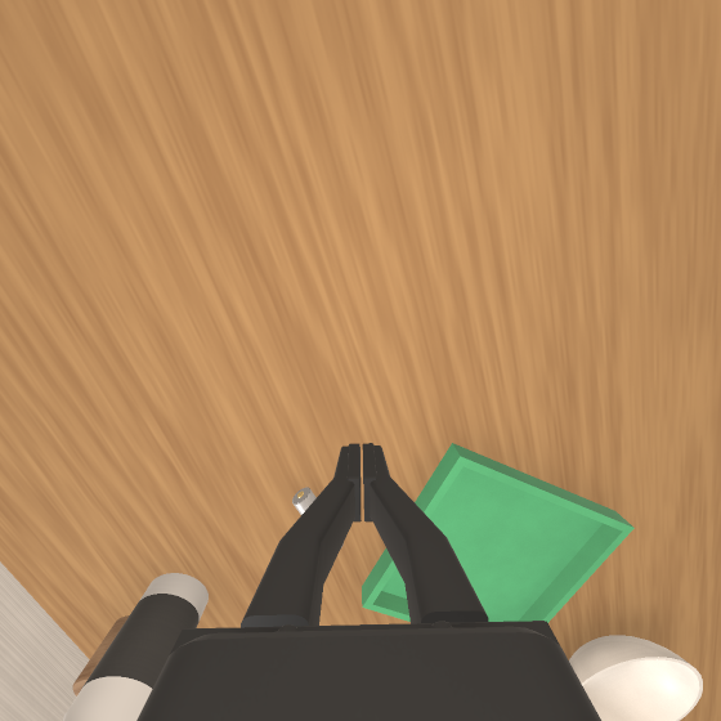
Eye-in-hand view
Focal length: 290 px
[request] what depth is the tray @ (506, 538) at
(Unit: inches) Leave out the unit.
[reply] 8.6
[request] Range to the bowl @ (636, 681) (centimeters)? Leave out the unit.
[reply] 26.4
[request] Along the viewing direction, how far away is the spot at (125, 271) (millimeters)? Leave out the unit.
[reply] 159
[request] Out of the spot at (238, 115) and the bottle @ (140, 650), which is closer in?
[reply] spot at (238, 115)
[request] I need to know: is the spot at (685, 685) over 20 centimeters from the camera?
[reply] yes
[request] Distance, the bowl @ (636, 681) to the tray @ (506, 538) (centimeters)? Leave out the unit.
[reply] 22.0
